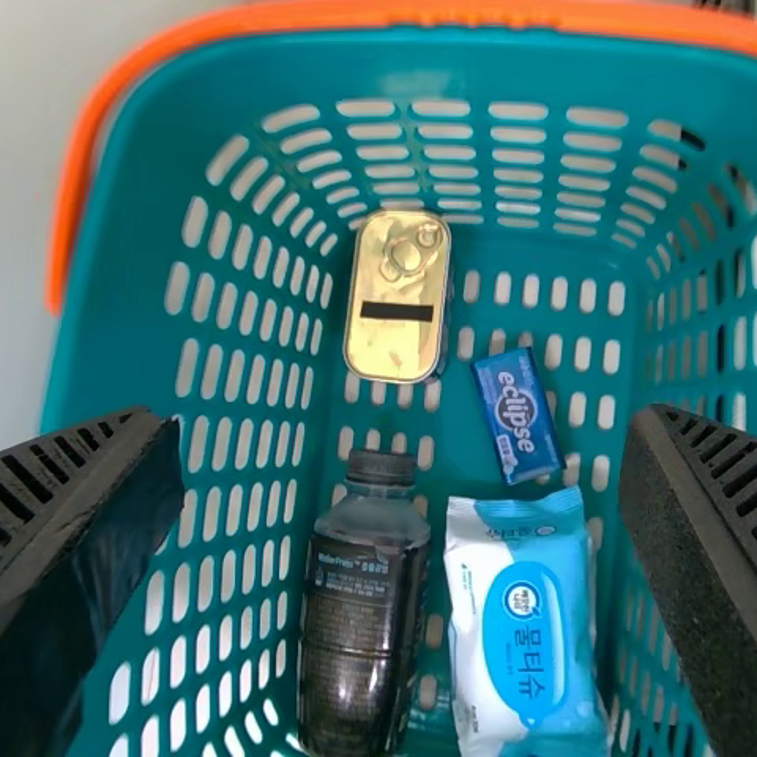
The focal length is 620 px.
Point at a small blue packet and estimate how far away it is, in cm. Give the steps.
Position in the image: (519, 412)
Opposite edges: (499, 353), (534, 478)
Size in the image = sqrt((534 - 499)^2 + (478 - 353)^2) = 130 px
Actual size: about 7.6 cm
Distance = focal length * actual size / size in the image = 620 * 7.6 / 130 = 36.2 cm
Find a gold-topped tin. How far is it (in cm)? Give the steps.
Position in the image: (399, 298)
Opposite edges: (391, 381), (403, 210)
Size in the image = sqrt((403 - 391)^2 + (381 - 210)^2) = 171 px
Actual size: about 9.9 cm
Distance = focal length * actual size / size in the image = 620 * 9.9 / 171 = 35.9 cm
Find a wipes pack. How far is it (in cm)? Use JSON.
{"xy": [525, 633], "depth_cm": 32.1}
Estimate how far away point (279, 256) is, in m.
0.33
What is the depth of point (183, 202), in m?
0.25
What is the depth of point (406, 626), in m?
0.33
